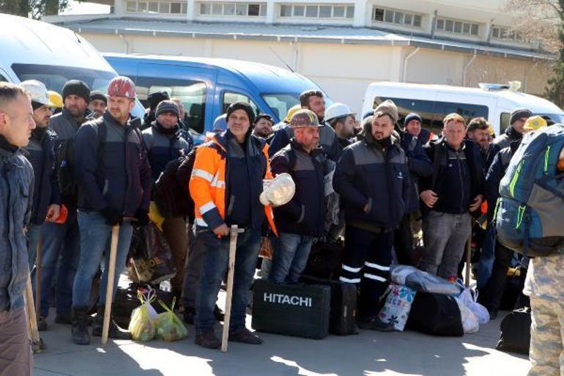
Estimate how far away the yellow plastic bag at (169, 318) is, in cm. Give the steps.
Opposite edges: (172, 300), (172, 341)
Actual span ≈ 34.0 cm
Span in pixels = 341 - 300 = 41 px
Focal length ≈ 990 px
Depth = focal length * actual span / span in pixels = 990 * 34.0 / 41 = 821.0 cm
